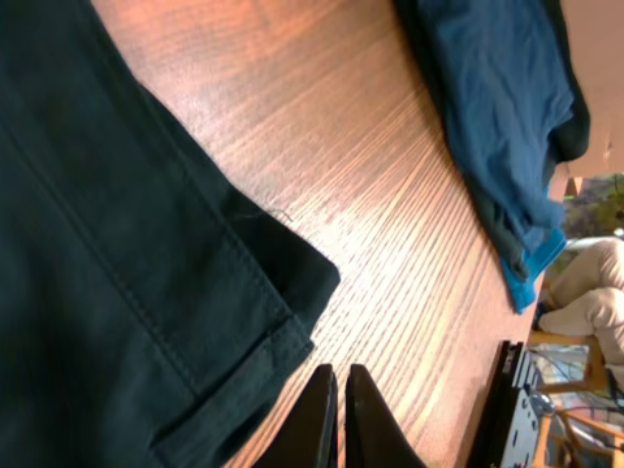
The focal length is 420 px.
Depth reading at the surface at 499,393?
37.3 centimetres, roughly.
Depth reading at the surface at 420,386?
29.5 centimetres, roughly.
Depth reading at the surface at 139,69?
16.6 centimetres, roughly.
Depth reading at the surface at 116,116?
14.7 centimetres, roughly.
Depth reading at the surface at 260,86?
20.8 centimetres, roughly.
